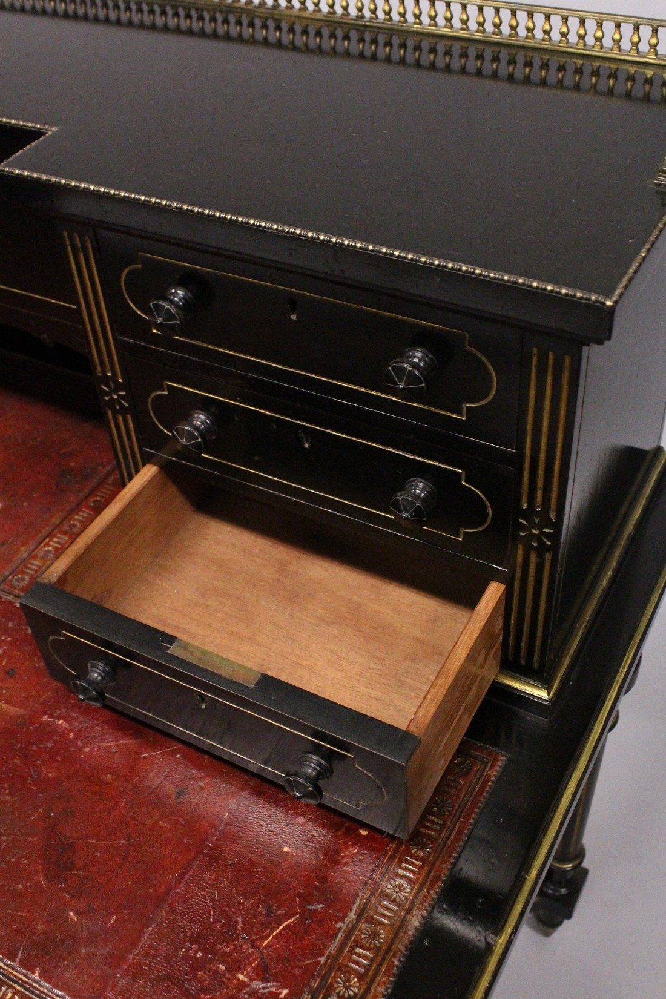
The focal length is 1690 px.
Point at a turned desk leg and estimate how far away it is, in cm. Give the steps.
Location: (570, 852)
Edge pixels: (546, 932), (638, 659)
Size in pixels = √((638 - 546)² + (932 - 659)²) = 288 px
True size ≈ 24.2 cm
Distance = focal length · true size / size in pixels = 1690 · 24.2 / 288 = 142.0 cm
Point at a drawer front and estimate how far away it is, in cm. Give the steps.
Location: (321, 339)
Edge pixels: (111, 279), (515, 396)
Size in pixels = √((515 - 111)² + (396 - 279)²) = 421 px
True size ≈ 24.6 cm
Distance = focal length · true size / size in pixels = 1690 · 24.6 / 421 = 98.8 cm
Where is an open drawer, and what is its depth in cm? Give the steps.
Location: (273, 642)
Edge pixels: (54, 565), (473, 709)
Size in pixels = √((473 - 54)² + (709 - 565)²) = 443 px
True size ≈ 28.7 cm
Distance = focal length · true size / size in pixels = 1690 · 28.7 / 443 = 109.5 cm
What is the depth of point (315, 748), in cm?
97.9
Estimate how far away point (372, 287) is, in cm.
93.8
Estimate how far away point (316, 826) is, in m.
1.03
